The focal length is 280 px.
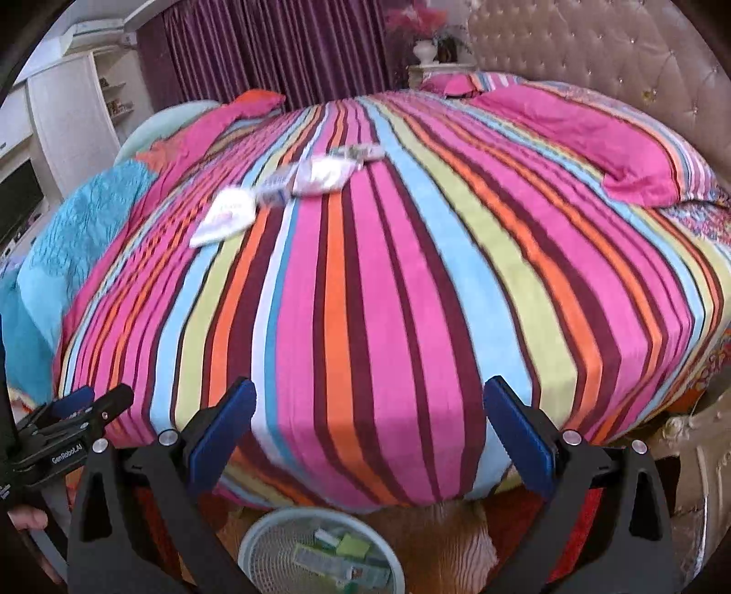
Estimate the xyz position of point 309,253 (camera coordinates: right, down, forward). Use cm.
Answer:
(-5.8, -4.4, 25.7)

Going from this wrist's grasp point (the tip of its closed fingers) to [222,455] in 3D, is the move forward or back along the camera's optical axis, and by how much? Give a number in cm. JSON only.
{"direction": "back", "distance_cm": 5.6}

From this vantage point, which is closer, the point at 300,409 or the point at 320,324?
the point at 300,409

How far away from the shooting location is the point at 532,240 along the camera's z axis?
0.220 m

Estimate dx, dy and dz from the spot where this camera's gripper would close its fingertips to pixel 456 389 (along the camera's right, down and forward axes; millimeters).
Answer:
(50, 17, 27)

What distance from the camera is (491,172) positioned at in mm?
321

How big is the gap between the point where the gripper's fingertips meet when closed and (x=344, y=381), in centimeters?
4.7

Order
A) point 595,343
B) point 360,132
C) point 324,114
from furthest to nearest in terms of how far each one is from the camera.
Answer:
point 324,114 → point 360,132 → point 595,343

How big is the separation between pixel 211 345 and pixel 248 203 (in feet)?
0.661

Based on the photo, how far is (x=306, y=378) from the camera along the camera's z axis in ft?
0.574

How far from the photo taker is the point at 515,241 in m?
0.222

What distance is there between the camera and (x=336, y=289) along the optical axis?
0.218m

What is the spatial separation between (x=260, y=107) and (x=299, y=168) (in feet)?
3.540

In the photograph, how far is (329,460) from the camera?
0.165 metres

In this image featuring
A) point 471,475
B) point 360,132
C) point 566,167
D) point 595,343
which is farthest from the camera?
point 360,132

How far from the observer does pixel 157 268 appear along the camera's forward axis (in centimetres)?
31.6

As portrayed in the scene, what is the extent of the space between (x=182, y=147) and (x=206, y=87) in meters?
2.407

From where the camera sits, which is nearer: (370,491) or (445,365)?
(445,365)

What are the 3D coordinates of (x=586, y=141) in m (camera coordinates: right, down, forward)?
(0.403, -0.294, 0.341)

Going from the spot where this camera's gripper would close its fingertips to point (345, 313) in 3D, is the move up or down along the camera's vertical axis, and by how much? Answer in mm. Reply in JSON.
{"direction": "up", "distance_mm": 27}

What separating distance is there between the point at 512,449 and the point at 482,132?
22.78 inches

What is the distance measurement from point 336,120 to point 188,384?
0.835 metres

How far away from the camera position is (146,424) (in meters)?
0.175

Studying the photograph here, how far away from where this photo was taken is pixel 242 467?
18.6cm

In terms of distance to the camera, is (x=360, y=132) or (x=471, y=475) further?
(x=360, y=132)

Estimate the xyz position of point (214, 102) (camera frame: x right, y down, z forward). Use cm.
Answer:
(-72.7, -92.1, 91.4)

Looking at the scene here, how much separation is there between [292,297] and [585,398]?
238mm
